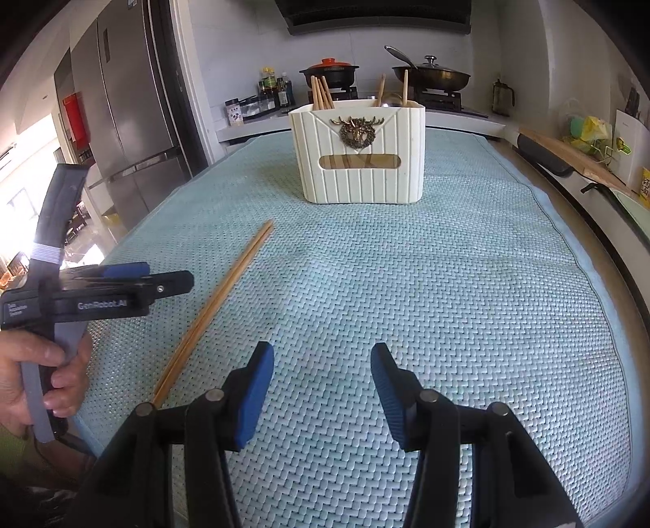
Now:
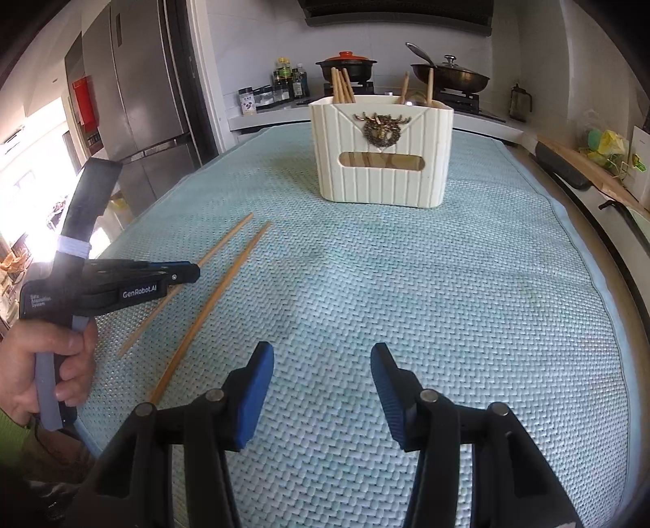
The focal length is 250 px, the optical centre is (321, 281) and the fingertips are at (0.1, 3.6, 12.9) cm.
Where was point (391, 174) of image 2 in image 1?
[370, 174]
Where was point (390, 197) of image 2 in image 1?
[370, 195]
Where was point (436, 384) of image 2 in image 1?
[417, 364]
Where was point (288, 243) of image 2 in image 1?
[274, 244]
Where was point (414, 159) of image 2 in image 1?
[391, 158]
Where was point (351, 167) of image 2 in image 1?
[331, 169]
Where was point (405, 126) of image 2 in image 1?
[378, 126]
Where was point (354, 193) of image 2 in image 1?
[335, 195]
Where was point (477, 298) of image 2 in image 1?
[456, 283]
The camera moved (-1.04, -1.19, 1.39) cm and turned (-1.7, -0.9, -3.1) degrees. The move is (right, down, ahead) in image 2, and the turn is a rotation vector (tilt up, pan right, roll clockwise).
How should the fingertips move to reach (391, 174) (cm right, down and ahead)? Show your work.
In image 1: (370, 174)
Lens distortion: too large to triangulate
Depth: about 25.6 cm
Right of the camera: about 8.0 cm
Down from the camera: about -12.0 cm
Offset = (right, down, depth) - fingertips = (8.0, -12.0, 25.6) - (0.1, 3.6, 12.9) = (7.9, -15.6, 12.7) cm
Between the fingers? no
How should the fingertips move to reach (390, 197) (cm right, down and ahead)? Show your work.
In image 1: (370, 195)
Lens distortion: too large to triangulate
Depth: about 27.8 cm
Right of the camera: about 8.2 cm
Down from the camera: about -10.0 cm
Offset = (right, down, depth) - fingertips = (8.2, -10.0, 27.8) - (0.1, 3.6, 12.9) = (8.1, -13.6, 14.9) cm
Between the fingers? no
